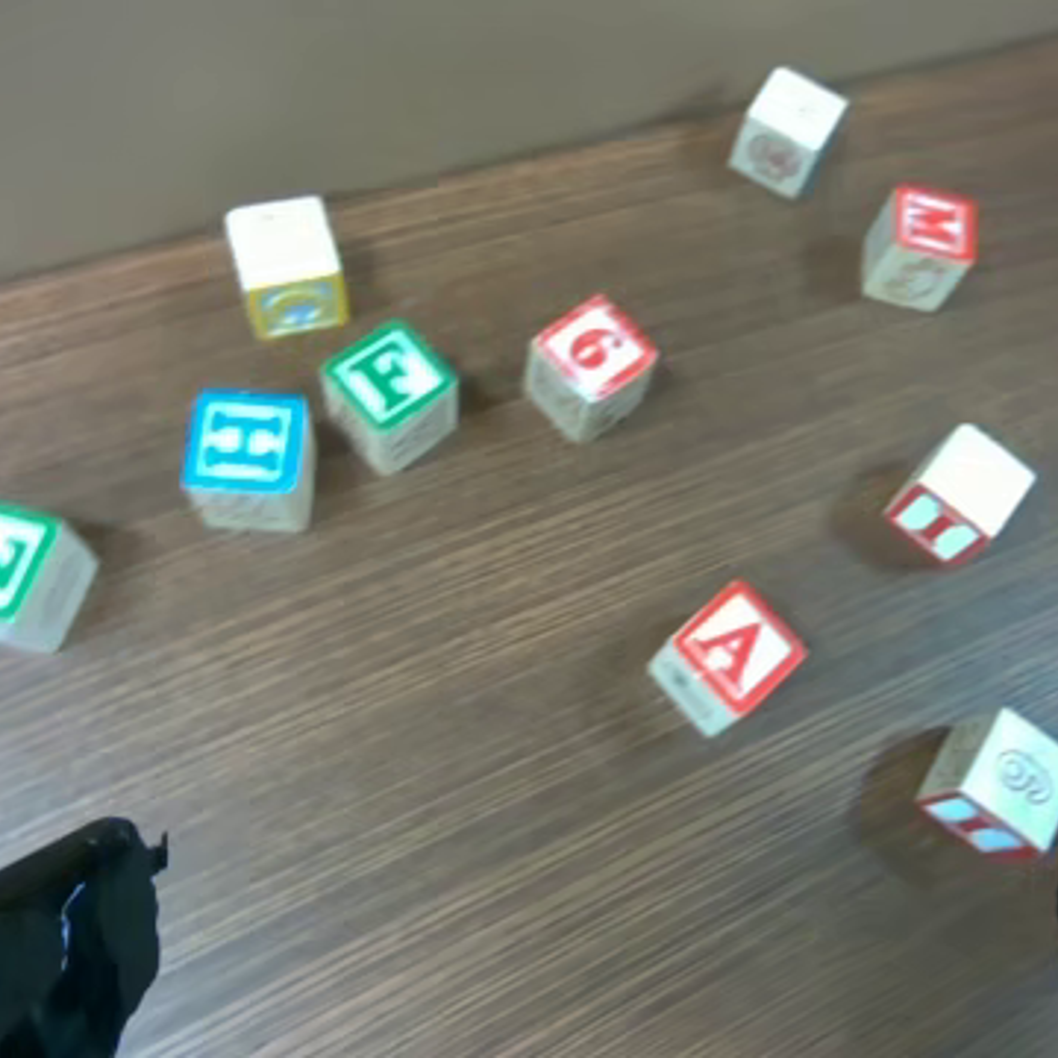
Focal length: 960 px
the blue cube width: 3.4 centimeters.
